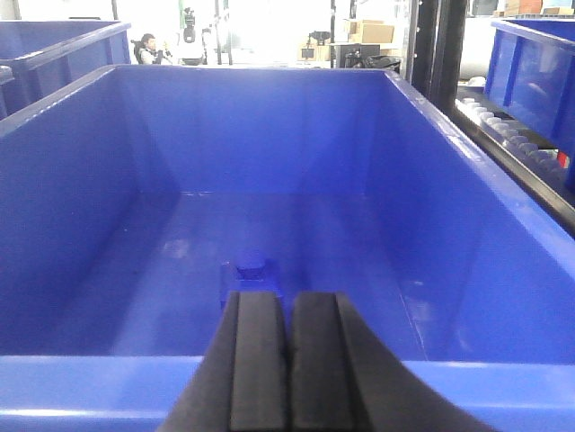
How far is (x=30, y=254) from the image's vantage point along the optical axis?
35.1 centimetres

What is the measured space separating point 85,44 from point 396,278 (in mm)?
628

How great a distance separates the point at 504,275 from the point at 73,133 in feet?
1.251

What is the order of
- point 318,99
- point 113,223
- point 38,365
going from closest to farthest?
1. point 38,365
2. point 113,223
3. point 318,99

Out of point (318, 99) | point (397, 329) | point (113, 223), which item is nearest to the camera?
point (397, 329)

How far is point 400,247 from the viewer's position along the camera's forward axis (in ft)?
1.425

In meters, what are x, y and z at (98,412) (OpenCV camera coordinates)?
(-0.054, 0.061, 0.129)

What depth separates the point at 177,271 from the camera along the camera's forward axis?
44.8 centimetres

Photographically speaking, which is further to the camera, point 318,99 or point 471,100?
point 471,100

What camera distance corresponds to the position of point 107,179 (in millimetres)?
498

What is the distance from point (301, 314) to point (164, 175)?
523mm

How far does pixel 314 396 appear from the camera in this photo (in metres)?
0.076

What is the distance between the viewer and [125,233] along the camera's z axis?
50.8cm

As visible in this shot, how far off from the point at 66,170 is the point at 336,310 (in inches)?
14.87

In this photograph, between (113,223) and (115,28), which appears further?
(115,28)

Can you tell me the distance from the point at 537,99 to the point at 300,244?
1.810 feet

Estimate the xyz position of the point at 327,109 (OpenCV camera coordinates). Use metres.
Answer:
(0.050, -0.115, 0.557)

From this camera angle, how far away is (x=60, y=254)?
395 millimetres

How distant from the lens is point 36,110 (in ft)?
1.231

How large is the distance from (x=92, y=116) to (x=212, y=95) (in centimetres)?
14.5

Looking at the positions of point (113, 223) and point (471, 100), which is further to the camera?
point (471, 100)

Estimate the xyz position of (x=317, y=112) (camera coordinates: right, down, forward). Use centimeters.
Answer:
(3.8, -11.1, 55.9)

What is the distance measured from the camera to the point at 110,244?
19.22 inches
